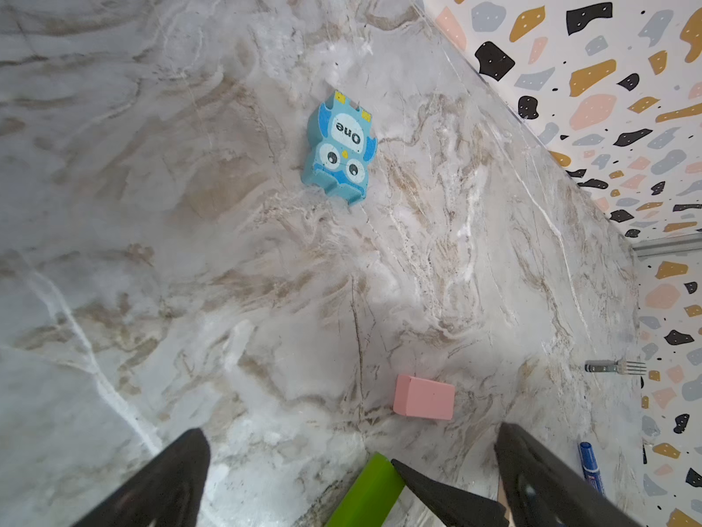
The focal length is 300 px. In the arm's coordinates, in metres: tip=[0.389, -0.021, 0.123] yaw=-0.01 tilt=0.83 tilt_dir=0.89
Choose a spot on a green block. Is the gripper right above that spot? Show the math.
Green block: at (367, 493)
Spot straight below the gripper: (249, 387)
Gap right in the image ≈ 0.082 m
Gap up in the image ≈ -0.075 m
Image right, in the arm's axes = (cos(yaw), sin(yaw)) = (cos(-0.01), sin(-0.01)) = (1.000, -0.010)
Image up, in the arm's axes = (-sin(yaw), cos(yaw)) = (0.010, 1.000)
Move = gap right × image right + gap up × image up = 0.082 × (1.000, -0.010) + (-0.075) × (0.010, 1.000) = (0.081, -0.076) m
New position = tip + move = (0.389, -0.021) + (0.081, -0.076) = (0.470, -0.097) m
Length of the move = √(0.081² + (-0.076)²) = 0.111 m
Lined up (within 0.02 m)? 0.111 ≥ 0.02, so no
